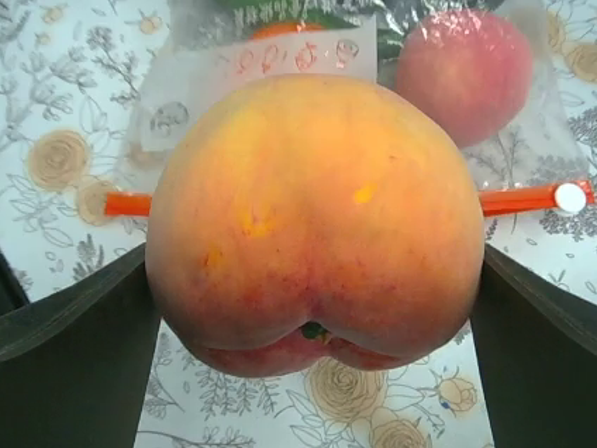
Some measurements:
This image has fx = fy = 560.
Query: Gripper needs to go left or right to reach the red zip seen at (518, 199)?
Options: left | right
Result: right
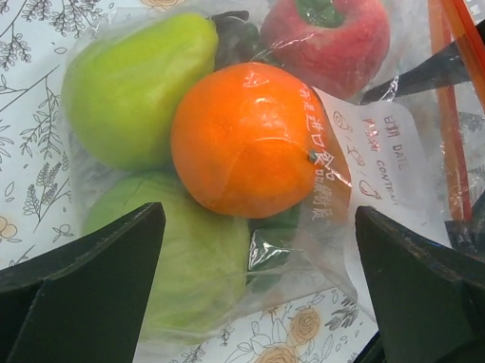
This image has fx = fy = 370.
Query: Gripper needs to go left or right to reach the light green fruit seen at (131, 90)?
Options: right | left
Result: left
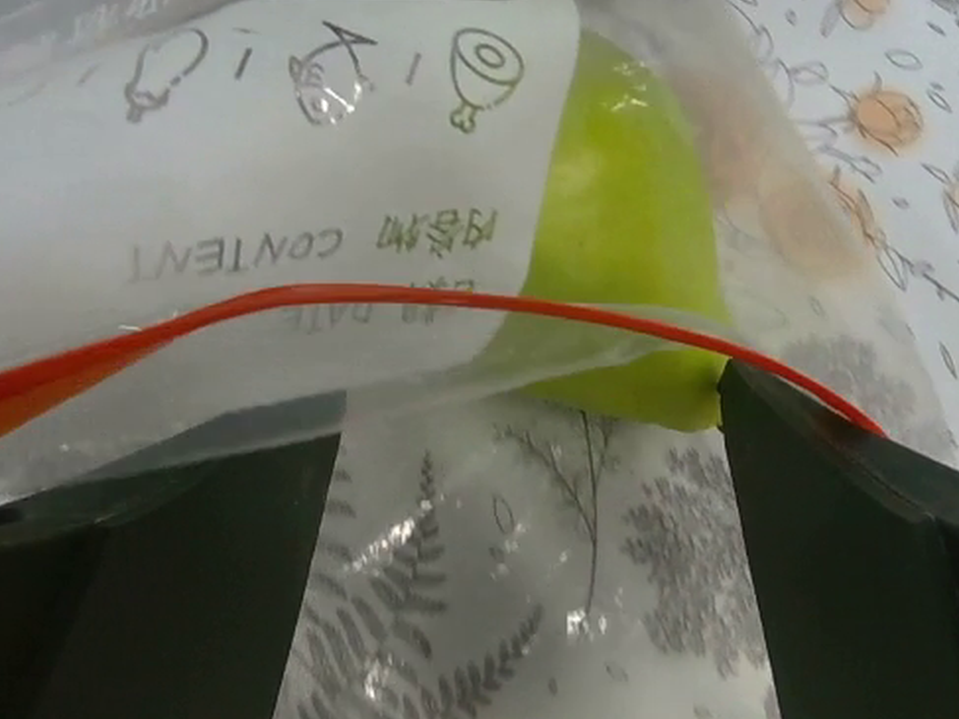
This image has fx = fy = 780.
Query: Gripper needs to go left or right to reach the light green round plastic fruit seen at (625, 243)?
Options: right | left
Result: right
